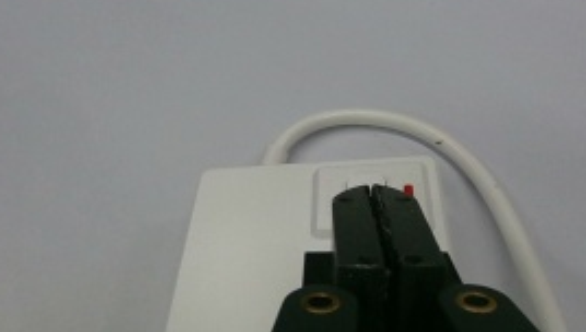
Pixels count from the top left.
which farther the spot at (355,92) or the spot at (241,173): The spot at (355,92)
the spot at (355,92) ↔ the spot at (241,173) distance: 83 mm
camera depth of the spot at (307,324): 65 mm
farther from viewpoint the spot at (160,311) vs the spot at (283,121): The spot at (283,121)
